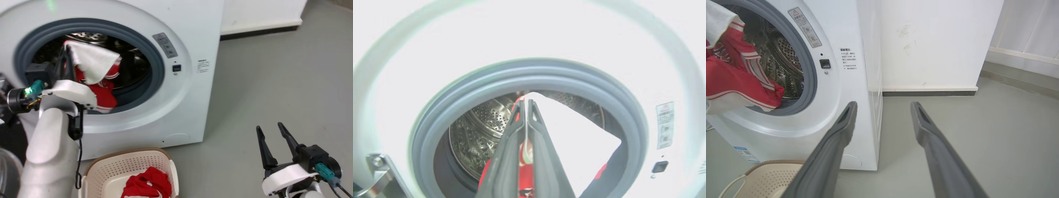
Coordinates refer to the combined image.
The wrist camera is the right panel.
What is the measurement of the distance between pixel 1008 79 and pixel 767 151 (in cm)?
165.2

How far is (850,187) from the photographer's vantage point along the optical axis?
534 mm

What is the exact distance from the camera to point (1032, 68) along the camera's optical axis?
1.06 meters

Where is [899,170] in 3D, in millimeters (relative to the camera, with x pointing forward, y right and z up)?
(578, 76, -313)

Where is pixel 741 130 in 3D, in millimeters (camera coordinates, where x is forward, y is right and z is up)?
(465, -504, -119)

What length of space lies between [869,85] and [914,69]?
638 mm

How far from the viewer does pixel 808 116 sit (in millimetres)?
429

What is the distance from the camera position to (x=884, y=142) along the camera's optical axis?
2.316 ft

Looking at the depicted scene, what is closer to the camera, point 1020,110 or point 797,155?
point 797,155

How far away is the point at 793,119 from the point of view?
443mm

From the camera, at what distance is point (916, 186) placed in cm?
52.0

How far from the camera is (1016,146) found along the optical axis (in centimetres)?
62.3

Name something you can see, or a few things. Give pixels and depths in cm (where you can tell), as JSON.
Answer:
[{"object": "dark skirting", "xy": [929, 92], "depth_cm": 101.4}, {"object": "held garment", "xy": [736, 82]}]

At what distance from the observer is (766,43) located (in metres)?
0.64

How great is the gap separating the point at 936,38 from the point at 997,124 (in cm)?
61.0

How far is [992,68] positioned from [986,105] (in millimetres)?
533

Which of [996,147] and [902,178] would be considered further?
[996,147]
